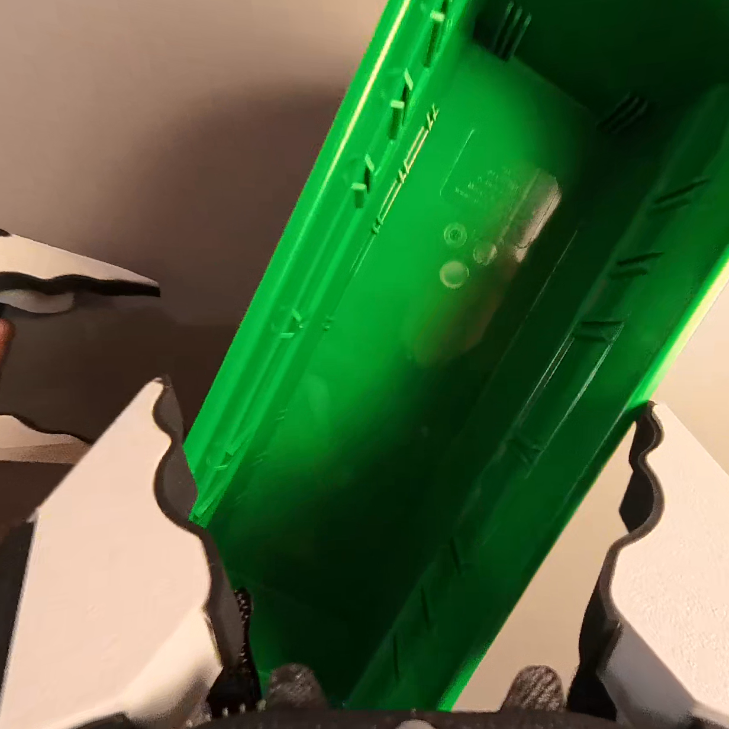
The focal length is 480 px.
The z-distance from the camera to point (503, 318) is 215 millimetres.
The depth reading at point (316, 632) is 232 millimetres.
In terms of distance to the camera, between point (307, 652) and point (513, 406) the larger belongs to point (307, 652).
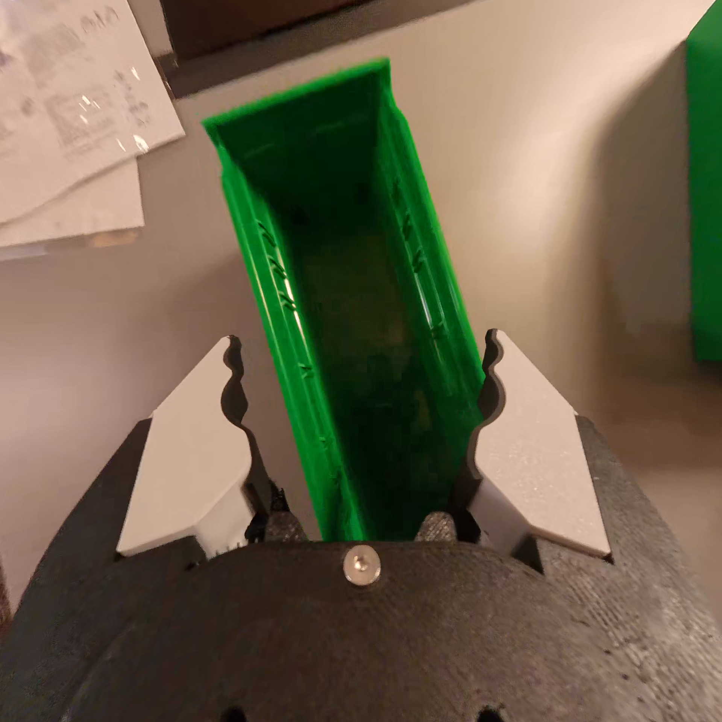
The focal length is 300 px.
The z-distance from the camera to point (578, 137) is 250 millimetres.
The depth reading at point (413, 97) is 259 millimetres.
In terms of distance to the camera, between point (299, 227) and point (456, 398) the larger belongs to point (299, 227).
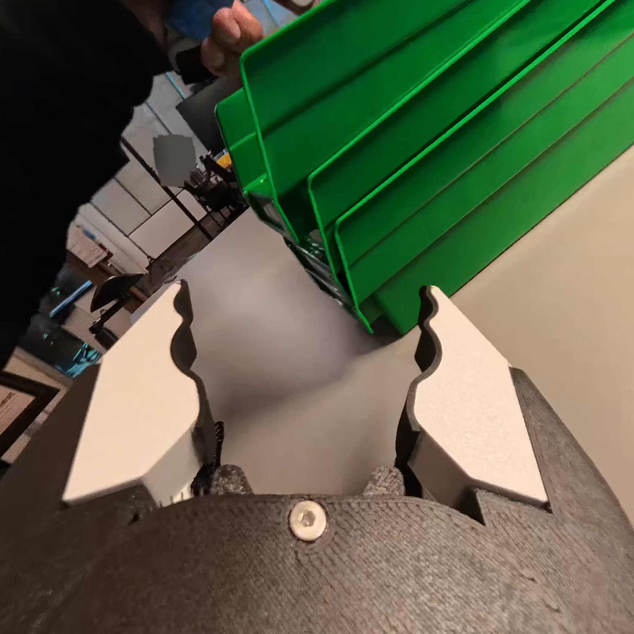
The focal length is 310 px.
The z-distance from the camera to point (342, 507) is 53 millimetres.
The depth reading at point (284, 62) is 110 millimetres.
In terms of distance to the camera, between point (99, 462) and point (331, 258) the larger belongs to point (331, 258).
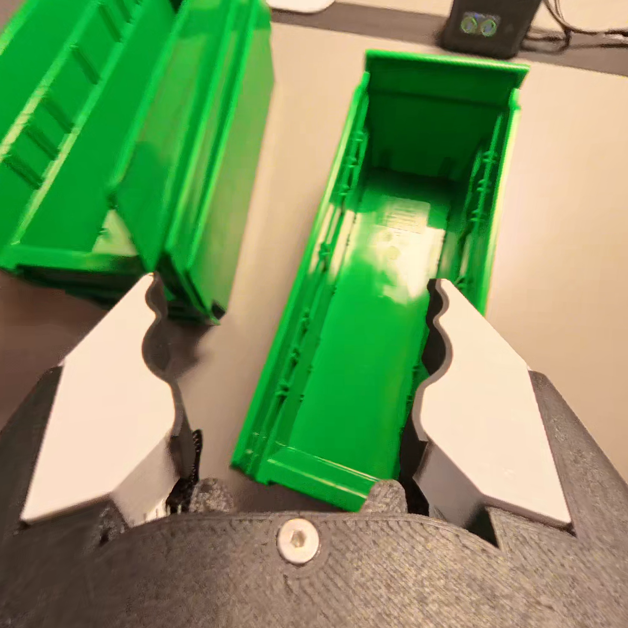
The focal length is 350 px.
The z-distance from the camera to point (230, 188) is 259 millimetres.
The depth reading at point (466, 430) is 74 millimetres.
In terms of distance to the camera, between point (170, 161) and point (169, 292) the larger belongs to point (169, 292).
